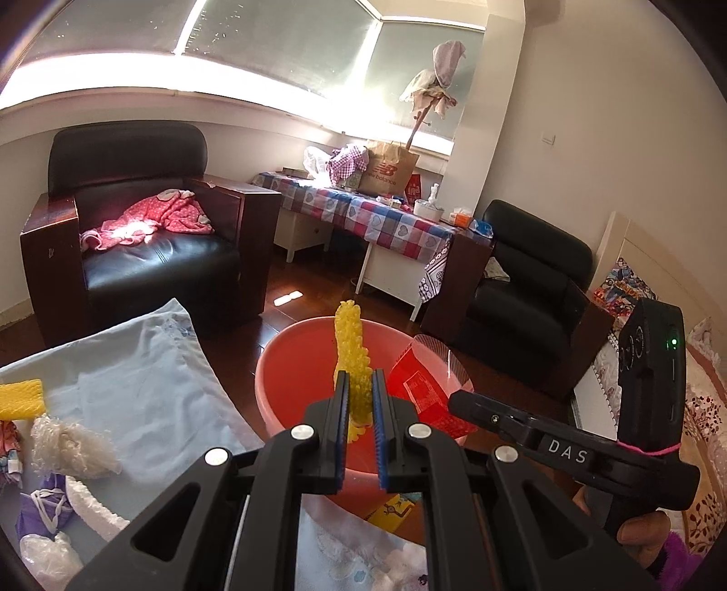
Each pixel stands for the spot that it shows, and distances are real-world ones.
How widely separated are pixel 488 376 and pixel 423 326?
1.406ft

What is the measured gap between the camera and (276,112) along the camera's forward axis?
1.383 metres

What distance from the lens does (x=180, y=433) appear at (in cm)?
19.5

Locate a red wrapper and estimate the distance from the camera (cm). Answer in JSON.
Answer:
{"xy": [419, 393], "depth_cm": 20.5}

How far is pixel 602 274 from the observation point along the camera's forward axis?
134.5 cm

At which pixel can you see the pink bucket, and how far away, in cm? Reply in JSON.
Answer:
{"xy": [281, 365], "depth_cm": 29.1}

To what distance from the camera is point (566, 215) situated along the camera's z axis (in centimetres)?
145.8

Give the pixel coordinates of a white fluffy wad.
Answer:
[68,447]

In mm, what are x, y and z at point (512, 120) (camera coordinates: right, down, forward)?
(1039, -1299, 1400)

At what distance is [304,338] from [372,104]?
2280mm

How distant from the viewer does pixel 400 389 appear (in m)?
0.219

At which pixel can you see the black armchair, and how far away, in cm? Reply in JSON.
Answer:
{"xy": [136, 236], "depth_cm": 70.2}

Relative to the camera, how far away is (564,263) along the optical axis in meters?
1.377

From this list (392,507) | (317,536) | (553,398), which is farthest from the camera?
(553,398)

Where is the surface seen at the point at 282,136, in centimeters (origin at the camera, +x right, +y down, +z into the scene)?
(-54.2, -117.0, 159.5)

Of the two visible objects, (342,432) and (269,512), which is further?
(342,432)

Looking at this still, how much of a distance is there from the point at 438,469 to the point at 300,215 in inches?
69.12

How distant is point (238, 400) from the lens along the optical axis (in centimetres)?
77.9

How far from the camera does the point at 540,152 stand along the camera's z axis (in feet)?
4.600

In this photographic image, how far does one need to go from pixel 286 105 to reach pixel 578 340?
7.104ft

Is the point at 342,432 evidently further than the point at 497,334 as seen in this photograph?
No

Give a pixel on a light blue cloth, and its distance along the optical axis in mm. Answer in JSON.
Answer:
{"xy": [136, 386], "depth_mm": 212}
